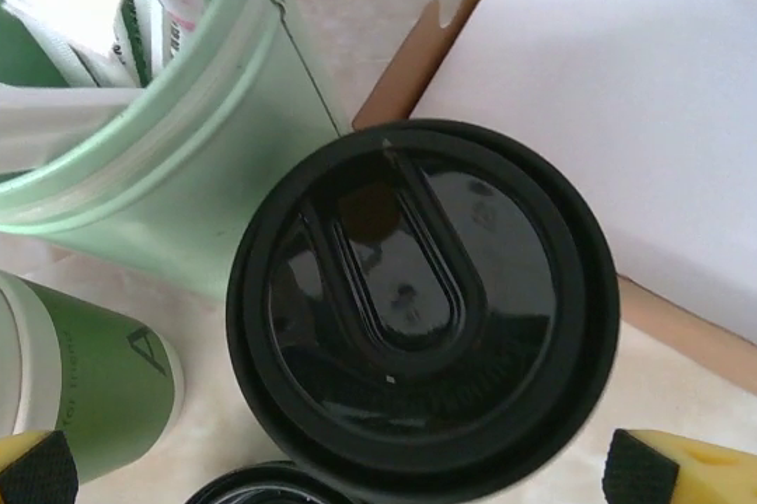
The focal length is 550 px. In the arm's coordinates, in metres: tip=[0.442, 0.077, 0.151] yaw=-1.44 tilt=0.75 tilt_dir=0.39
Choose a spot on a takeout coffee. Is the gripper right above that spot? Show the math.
Takeout coffee: pixel (311, 447)
Where the gripper would land: (361, 450)
Error right in the picture ~ -0.012 m
Error up in the picture ~ 0.001 m
Picture right, in the arm's axes = (cos(yaw), sin(yaw)) = (cos(-1.44), sin(-1.44)) = (0.130, -0.991)
Picture up, in the arm's axes = (-sin(yaw), cos(yaw)) = (0.991, 0.130)
Move = error right * picture right + error up * picture up = -0.012 * (0.130, -0.991) + 0.001 * (0.991, 0.130) = (-0.001, 0.012) m
Target = tip + move = (0.442, 0.077) + (-0.001, 0.012) = (0.441, 0.089) m
Distance to move = sqrt((-0.001)**2 + 0.012**2) = 0.012 m
Lined up (within 0.02 m)? 0.012 < 0.02, so yes
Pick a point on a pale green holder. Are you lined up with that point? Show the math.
Pale green holder: pixel (171, 177)
Where the gripper would land: (361, 450)
Error right in the picture ~ -0.038 m
Error up in the picture ~ 0.056 m
Picture right, in the arm's axes = (cos(yaw), sin(yaw)) = (cos(-1.44), sin(-1.44)) = (0.130, -0.991)
Picture up, in the arm's axes = (-sin(yaw), cos(yaw)) = (0.991, 0.130)
Move = error right * picture right + error up * picture up = -0.038 * (0.130, -0.991) + 0.056 * (0.991, 0.130) = (0.051, 0.045) m
Target = tip + move = (0.442, 0.077) + (0.051, 0.045) = (0.493, 0.122) m
Distance to move = sqrt(0.051**2 + 0.045**2) = 0.068 m
Lined up (within 0.02 m)? 0.068 >= 0.02, so no
